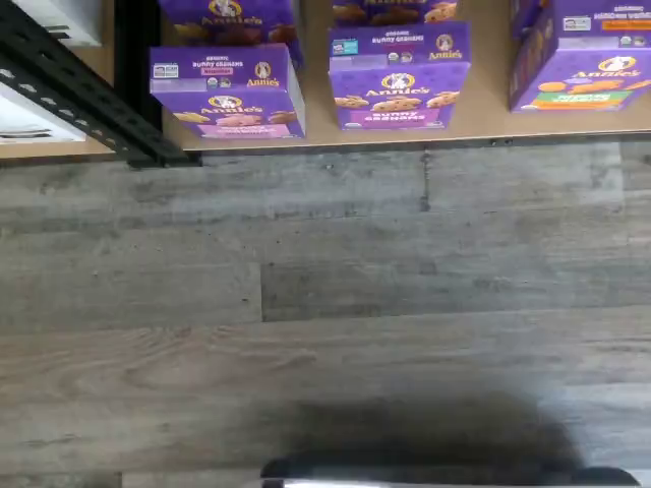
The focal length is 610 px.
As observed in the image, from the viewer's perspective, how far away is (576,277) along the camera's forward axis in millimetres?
829

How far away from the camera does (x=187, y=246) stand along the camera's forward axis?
2.859 ft

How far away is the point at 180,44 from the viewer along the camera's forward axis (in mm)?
819

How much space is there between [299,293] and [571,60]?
445 millimetres

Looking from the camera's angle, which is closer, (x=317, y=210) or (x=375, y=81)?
(x=375, y=81)

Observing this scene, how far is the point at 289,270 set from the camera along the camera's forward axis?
856mm

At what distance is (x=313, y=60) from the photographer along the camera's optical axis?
2.665 feet

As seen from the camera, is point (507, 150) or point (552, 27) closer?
point (552, 27)

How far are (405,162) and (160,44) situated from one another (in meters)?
0.364

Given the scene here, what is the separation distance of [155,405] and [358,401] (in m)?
0.281

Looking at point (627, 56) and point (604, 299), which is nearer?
point (627, 56)

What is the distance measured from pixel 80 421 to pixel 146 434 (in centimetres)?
9.5

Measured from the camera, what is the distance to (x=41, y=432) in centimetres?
85.5

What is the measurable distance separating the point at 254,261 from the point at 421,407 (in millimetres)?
303

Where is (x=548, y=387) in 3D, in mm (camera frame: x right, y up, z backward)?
(283, -175, -814)

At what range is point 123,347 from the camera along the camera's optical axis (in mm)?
862

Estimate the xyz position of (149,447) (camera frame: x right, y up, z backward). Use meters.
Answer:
(-0.253, -0.263, -0.843)

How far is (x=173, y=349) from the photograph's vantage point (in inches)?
33.75

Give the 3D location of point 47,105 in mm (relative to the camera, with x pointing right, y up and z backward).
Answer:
(-296, 154, -637)

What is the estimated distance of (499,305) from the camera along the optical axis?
0.831 meters

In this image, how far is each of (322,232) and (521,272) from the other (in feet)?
0.907
